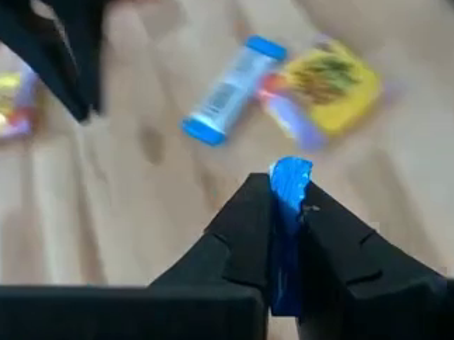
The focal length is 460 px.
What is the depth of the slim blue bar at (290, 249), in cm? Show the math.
Real size ≈ 3.2 cm
Edges: (290, 158), (290, 315)
Size in pixels = 315 - 158 = 157 px
Depth = focal length × real size / size in pixels = 460 × 3.2 / 157 = 9.4 cm
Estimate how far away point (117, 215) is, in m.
0.344
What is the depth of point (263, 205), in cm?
8.4
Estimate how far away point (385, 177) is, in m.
0.290
